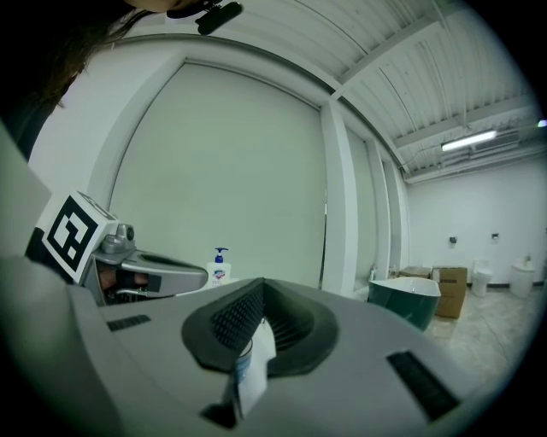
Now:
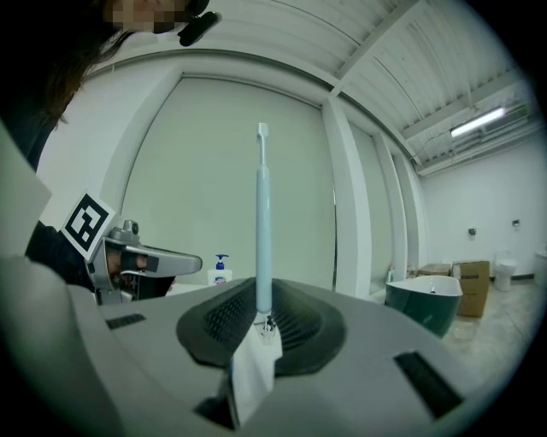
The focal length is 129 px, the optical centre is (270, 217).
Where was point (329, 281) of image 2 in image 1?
[316, 278]
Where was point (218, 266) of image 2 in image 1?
[217, 259]
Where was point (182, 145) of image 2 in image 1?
[178, 134]
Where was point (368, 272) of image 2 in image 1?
[353, 271]
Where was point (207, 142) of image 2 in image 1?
[205, 133]
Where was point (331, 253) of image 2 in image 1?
[319, 251]
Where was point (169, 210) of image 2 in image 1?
[162, 202]
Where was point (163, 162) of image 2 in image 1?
[158, 151]
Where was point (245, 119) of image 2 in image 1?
[245, 113]
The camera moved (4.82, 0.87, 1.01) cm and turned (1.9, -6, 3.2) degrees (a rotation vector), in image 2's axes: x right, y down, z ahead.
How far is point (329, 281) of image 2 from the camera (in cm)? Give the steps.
Same point in image 1: (316, 278)
Lens distortion: too large to triangulate
Depth by eye ≈ 93.9 cm
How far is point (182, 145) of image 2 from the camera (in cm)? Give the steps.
Same point in image 1: (178, 134)
Lens distortion: too large to triangulate
Depth by eye ≈ 67.3 cm
